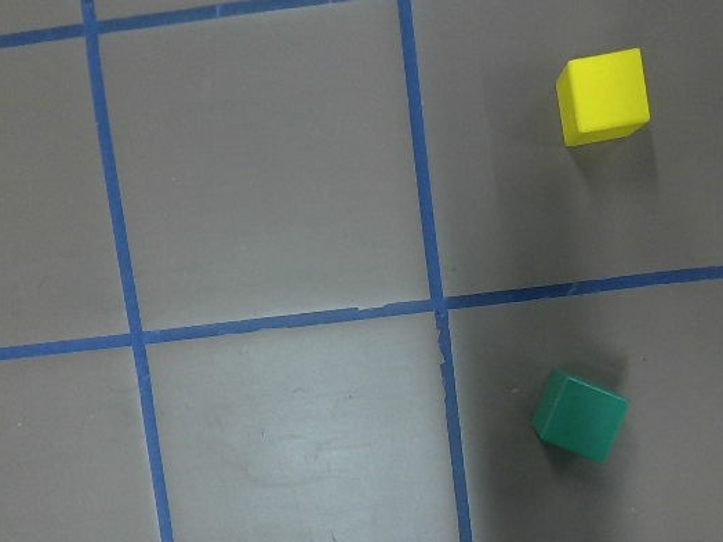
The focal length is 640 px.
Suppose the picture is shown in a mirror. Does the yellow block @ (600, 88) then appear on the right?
no
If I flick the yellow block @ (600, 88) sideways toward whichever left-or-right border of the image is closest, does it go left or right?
right
